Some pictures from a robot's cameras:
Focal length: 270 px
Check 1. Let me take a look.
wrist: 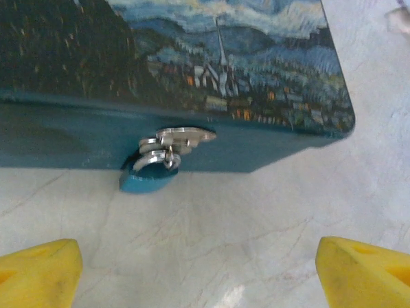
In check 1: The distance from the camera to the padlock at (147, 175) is 12.4 centimetres.
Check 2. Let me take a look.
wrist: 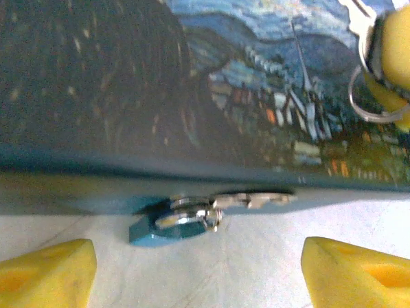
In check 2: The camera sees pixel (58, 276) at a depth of 7.0 centimetres.
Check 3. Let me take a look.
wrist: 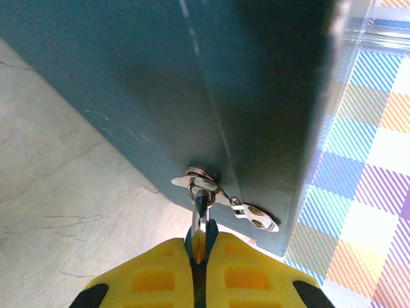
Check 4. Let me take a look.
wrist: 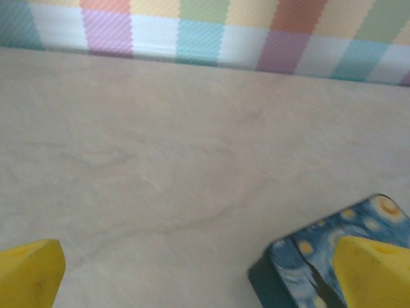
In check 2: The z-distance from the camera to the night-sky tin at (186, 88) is 4.5 centimetres.
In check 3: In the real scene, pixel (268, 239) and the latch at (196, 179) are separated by 6.9 centimetres, point to point.
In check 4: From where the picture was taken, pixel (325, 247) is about 26.1 centimetres away.
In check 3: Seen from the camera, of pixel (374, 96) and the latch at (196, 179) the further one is pixel (374, 96).
